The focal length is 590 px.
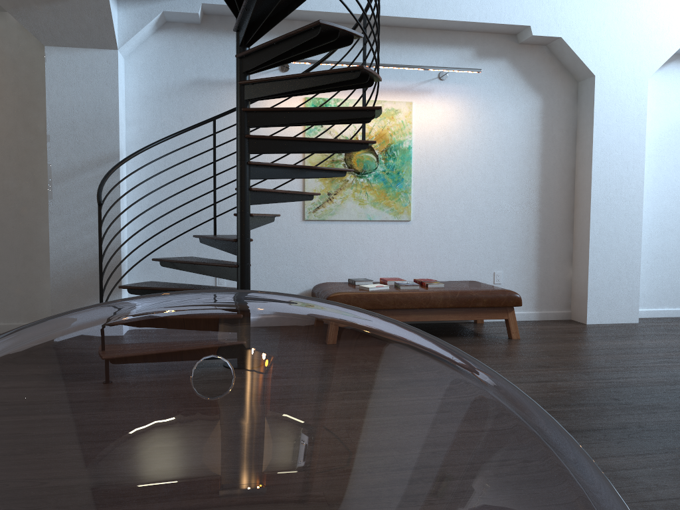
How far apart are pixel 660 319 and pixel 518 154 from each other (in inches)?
94.9

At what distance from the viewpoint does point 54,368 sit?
0.48 m

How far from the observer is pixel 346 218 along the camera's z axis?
5.91 metres

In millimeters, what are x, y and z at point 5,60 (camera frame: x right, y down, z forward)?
(-3001, -1744, 5286)

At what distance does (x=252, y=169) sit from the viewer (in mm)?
4279

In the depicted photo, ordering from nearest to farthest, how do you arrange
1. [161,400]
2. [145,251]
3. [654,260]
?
[161,400] < [145,251] < [654,260]

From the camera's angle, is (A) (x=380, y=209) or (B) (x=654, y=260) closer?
(A) (x=380, y=209)

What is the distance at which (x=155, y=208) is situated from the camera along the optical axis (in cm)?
559

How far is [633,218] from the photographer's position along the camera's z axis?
6.13 meters

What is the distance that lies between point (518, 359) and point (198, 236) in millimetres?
2793

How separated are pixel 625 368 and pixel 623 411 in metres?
1.07

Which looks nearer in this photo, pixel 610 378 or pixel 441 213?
pixel 610 378

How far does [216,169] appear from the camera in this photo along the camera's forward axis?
203 inches

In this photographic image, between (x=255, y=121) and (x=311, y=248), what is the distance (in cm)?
191

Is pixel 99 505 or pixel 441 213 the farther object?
pixel 441 213

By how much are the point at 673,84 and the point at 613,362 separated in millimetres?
3675

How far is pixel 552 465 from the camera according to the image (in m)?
0.43

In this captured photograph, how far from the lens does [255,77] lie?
567 cm

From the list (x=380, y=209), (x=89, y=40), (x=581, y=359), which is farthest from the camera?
(x=380, y=209)

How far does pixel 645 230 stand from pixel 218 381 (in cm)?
506

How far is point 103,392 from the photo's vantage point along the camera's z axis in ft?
1.65

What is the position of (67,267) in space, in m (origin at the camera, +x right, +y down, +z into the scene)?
(-2.41, 0.11, 5.21)

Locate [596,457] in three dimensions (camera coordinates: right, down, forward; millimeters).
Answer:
(1177, 927, 2700)
